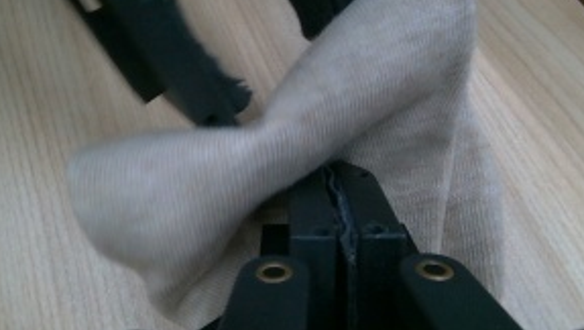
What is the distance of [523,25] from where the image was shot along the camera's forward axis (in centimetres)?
15.1

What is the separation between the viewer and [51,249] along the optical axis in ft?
0.374

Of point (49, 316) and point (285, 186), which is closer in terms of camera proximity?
point (285, 186)

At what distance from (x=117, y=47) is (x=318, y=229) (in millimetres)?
50

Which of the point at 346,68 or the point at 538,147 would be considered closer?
the point at 346,68

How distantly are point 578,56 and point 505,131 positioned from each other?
42 millimetres

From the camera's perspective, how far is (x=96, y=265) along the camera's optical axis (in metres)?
0.113

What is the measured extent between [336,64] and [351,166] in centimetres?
1.9

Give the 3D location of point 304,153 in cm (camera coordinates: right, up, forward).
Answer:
(0.2, 0.2, 7.0)

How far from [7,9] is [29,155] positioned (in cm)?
5.6

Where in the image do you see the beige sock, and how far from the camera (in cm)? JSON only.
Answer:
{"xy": [267, 153], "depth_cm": 6.7}

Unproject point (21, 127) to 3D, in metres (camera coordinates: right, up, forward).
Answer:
(-0.079, 0.011, 0.128)

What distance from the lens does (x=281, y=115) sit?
69 millimetres

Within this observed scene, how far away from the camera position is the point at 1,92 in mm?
132

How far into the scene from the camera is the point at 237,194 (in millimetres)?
68

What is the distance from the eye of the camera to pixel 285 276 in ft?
0.200

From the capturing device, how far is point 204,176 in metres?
0.066

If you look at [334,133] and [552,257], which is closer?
[334,133]
